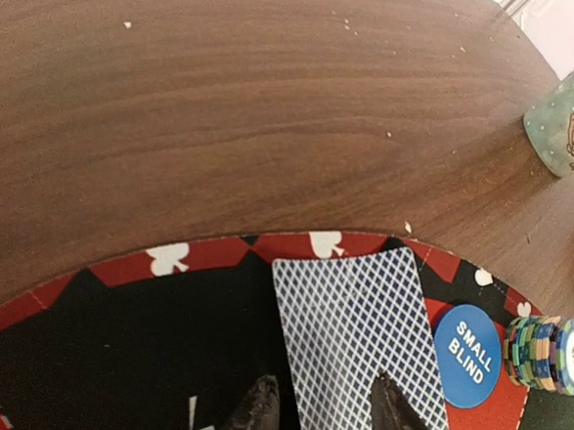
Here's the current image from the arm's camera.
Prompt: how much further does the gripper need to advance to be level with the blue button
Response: Something like 3.6 cm.

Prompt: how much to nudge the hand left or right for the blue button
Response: Best guess: 6.5 cm right.

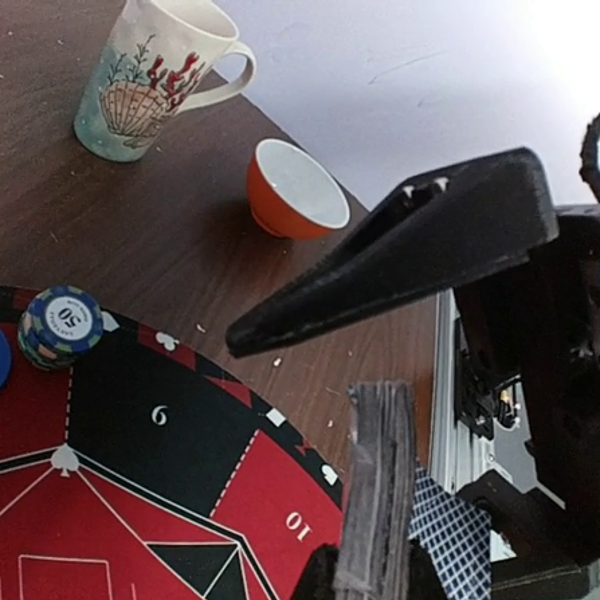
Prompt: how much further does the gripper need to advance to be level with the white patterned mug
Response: Something like 24.1 cm.

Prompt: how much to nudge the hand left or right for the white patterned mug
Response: Best guess: 14.4 cm left.

